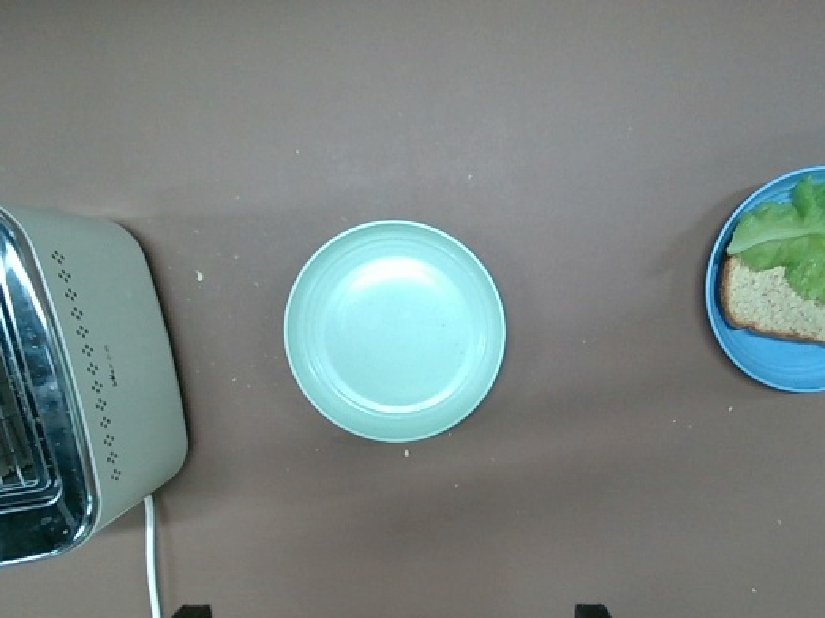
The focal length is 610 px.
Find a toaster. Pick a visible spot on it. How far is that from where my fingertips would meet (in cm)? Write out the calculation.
Where the fingertips would meet: pixel (396, 617), depth ≈ 16.4 cm
Toaster: pixel (56, 427), depth ≈ 40.3 cm
Ahead = object depth − fingertip depth = 40.3 − 16.4 = 23.9 cm
Right of the fingertips ≈ -24.1 cm
Down from the fingertips ≈ -3.5 cm
Straight-line distance = √(ahead² + right² + down²) = √(23.9² + (-24.1)² + (-3.5)²) = 34.1 cm
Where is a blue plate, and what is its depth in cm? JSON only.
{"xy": [797, 367], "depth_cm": 56.2}
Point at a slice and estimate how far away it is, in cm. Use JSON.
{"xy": [762, 304], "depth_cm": 54.6}
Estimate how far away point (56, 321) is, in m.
0.40
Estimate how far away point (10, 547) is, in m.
0.42
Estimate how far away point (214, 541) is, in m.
0.61
